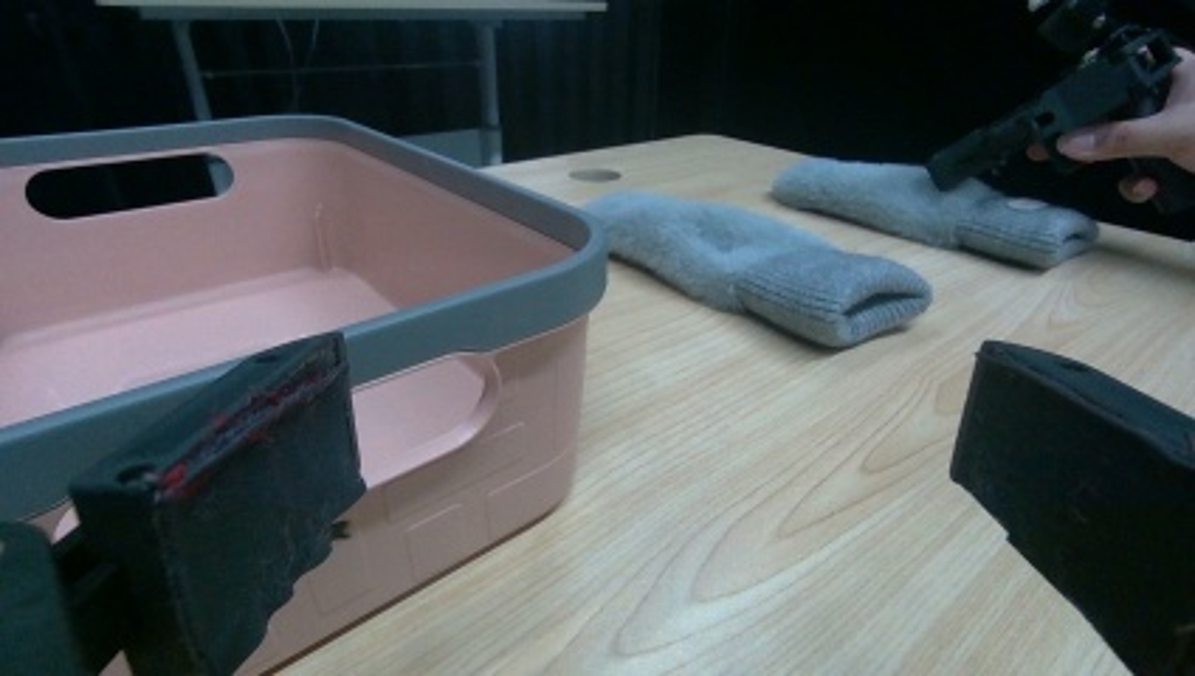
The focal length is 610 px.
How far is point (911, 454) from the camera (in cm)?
23.1
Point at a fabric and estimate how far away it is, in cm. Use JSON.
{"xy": [753, 266], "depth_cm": 32.4}
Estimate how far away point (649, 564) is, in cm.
18.5
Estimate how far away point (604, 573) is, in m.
0.182
